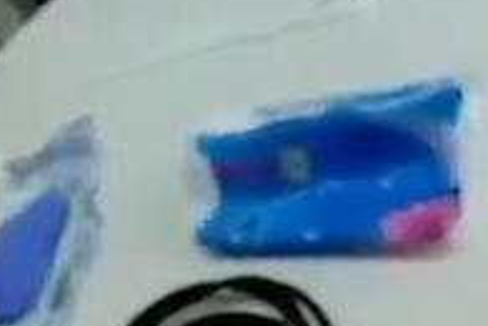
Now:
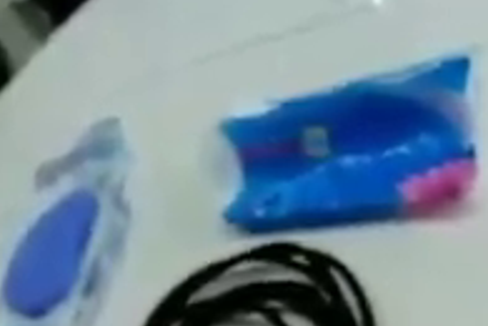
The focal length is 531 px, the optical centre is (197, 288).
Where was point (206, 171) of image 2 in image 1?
[181, 181]
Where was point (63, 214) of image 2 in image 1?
[34, 217]
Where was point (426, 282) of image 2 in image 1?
out of view
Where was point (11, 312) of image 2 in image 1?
out of view
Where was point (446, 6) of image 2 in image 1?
[439, 19]
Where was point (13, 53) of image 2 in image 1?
out of view
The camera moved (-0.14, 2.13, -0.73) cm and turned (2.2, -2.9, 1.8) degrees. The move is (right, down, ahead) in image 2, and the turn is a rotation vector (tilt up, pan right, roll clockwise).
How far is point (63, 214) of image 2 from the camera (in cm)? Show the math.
In image 1: (34, 217)
Lens distortion: too large to triangulate
Estimated depth ≈ 37.5 cm
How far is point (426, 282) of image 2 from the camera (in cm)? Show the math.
In image 1: out of view, so can't triangulate
Estimated depth ≈ 19.1 cm
